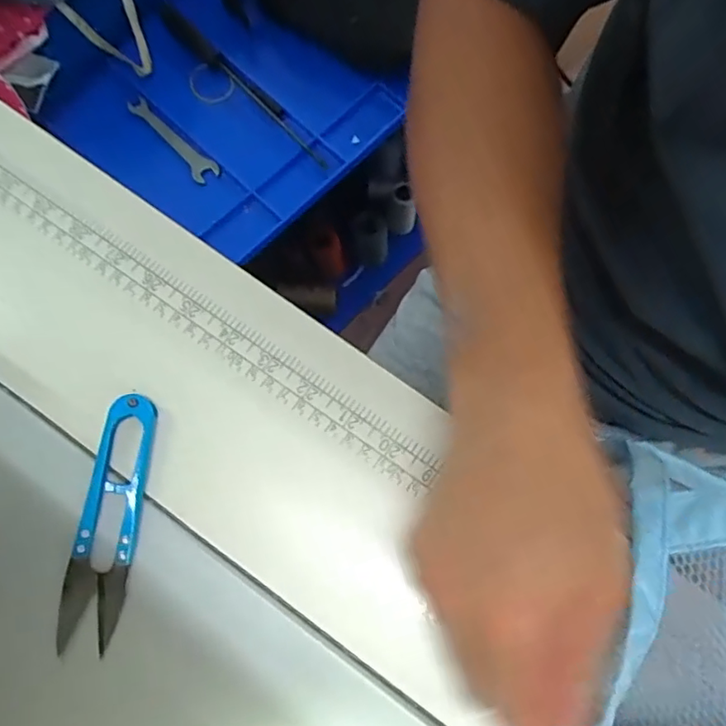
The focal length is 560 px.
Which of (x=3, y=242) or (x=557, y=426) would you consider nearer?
(x=557, y=426)

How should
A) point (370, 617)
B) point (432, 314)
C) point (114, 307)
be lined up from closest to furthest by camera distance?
point (370, 617) < point (114, 307) < point (432, 314)

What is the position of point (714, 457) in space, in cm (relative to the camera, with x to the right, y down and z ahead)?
(26.4, 7.1, 41.2)

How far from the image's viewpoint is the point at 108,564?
26.7 centimetres

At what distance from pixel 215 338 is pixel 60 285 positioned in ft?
0.297

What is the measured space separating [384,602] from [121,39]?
0.716 meters

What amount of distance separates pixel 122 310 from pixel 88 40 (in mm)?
486

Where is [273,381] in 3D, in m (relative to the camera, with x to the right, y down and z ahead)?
(-0.046, 0.010, 0.290)

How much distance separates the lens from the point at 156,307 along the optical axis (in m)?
0.302

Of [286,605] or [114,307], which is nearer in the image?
[286,605]

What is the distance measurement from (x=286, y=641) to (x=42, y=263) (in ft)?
0.771

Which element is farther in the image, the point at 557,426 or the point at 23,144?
the point at 23,144

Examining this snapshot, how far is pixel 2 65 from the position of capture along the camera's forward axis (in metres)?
0.616

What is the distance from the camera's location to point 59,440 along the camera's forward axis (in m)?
0.287

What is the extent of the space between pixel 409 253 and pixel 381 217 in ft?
0.405

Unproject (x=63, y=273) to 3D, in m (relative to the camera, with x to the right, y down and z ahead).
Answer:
(-0.161, -0.048, 0.309)

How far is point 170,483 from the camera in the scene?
11.03 inches

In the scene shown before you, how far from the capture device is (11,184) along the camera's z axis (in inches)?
12.64

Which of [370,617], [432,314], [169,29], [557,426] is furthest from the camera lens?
[169,29]

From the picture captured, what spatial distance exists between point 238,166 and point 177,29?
163mm

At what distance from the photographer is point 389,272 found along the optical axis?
107.6cm

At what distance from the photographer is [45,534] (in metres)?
0.274

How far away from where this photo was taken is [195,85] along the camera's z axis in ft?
2.136
